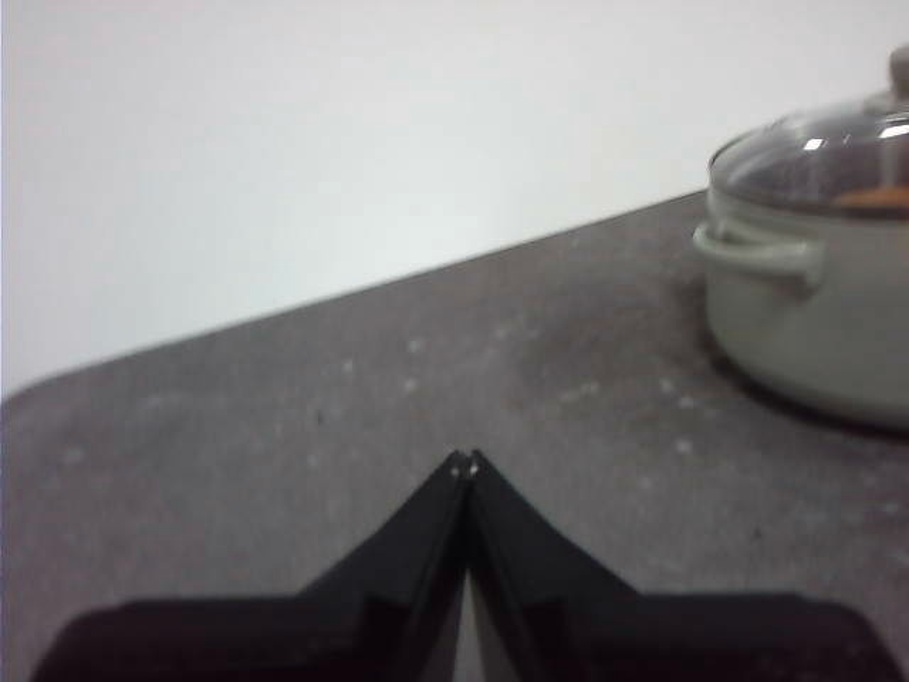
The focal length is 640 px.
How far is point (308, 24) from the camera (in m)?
0.650
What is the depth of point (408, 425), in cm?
47.8
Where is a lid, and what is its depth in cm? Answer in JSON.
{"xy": [800, 152], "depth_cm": 44.9}
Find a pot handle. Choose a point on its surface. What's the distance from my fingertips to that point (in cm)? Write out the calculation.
Where the fingertips would meet: at (464, 472), depth ~ 13.3 cm
Pot handle: at (777, 259), depth ~ 33.1 cm
Ahead = object depth - fingertip depth = 33.1 - 13.3 = 19.8 cm
Right of the fingertips ~ 15.9 cm
Down from the fingertips ~ -6.9 cm
Straight-line distance = sqrt(ahead**2 + right**2 + down**2) = sqrt(19.8**2 + 15.9**2 + (-6.9)**2) = 26.3 cm
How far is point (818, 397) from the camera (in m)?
0.367
